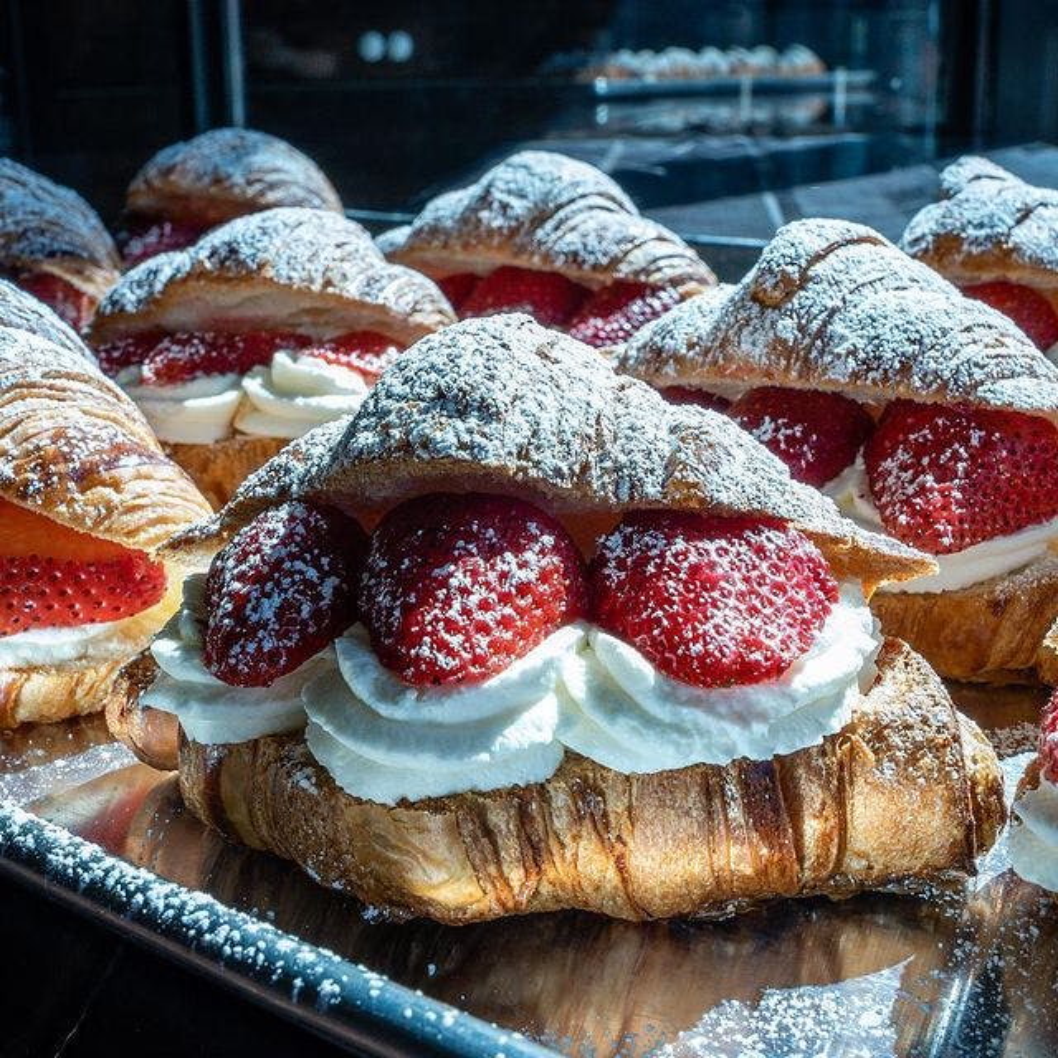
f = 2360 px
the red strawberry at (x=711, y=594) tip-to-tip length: 3.9 cm
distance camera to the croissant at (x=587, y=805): 37.7 cm
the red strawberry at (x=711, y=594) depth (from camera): 37.3 cm
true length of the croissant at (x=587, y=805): 14.2 cm
